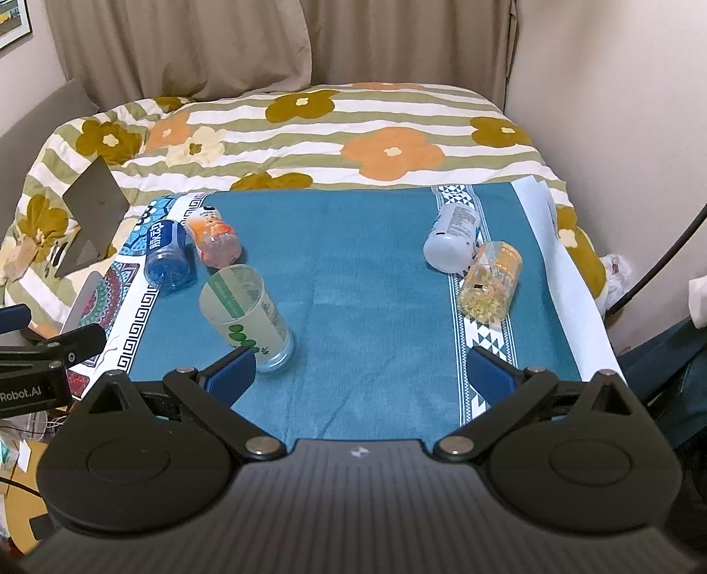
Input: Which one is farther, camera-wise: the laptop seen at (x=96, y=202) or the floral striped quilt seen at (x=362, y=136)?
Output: the floral striped quilt
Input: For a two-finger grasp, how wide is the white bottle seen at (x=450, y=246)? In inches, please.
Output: 2.2 inches
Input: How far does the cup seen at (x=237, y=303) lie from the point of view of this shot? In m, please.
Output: 0.322 meters
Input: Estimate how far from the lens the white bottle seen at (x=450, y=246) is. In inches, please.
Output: 14.5 inches
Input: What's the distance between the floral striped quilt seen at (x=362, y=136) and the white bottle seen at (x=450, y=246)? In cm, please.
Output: 71.2 centimeters
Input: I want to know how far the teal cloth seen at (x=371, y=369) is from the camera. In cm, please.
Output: 33.3 centimeters
